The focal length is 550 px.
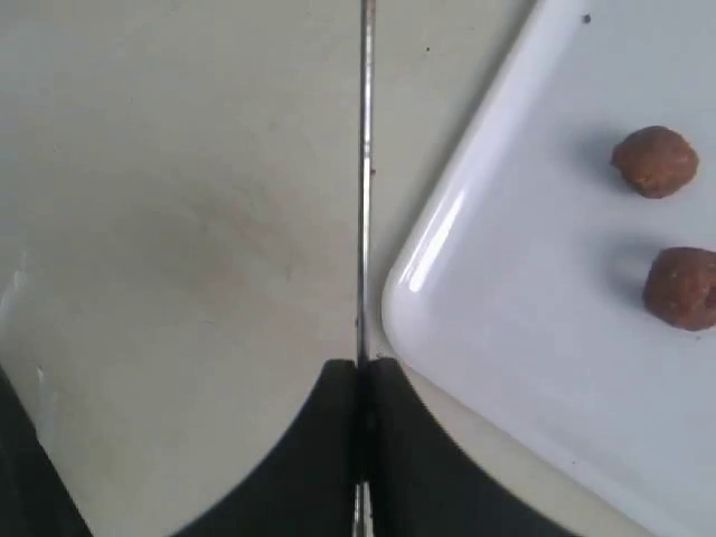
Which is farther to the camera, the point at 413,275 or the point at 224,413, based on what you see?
the point at 224,413

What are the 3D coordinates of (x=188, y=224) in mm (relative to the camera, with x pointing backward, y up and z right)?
(-348, 14, -105)

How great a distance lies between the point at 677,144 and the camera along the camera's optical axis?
0.612ft

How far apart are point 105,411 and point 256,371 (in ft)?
0.41

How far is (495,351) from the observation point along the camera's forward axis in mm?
219

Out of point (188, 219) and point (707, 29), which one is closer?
point (707, 29)

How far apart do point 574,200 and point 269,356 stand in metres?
0.17

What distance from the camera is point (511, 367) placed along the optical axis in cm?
21.4

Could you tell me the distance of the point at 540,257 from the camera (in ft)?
0.72

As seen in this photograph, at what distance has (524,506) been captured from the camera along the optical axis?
68 mm

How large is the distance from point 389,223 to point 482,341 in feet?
0.24

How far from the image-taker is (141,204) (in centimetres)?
38.2

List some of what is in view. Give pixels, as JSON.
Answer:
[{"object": "rod", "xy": [365, 179]}]

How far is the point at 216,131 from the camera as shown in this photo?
1.175 feet

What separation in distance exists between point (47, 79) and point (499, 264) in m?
0.47

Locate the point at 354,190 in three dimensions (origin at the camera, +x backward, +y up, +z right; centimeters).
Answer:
(-28.3, 2.9, -0.1)

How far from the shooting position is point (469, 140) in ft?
0.80

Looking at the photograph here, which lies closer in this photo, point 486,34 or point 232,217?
point 486,34
